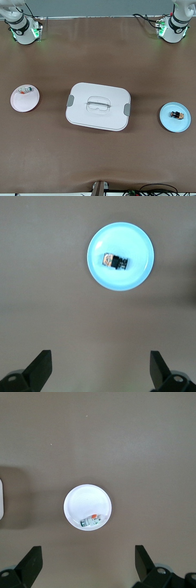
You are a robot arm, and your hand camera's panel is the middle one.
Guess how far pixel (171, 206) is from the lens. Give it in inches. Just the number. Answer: 17.1
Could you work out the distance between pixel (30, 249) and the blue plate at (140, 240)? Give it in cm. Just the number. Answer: 32.0
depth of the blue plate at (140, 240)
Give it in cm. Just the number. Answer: 45.8
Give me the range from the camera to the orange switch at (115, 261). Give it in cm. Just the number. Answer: 45.4
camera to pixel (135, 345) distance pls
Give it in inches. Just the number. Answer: 21.6
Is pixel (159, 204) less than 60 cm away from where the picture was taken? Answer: Yes.
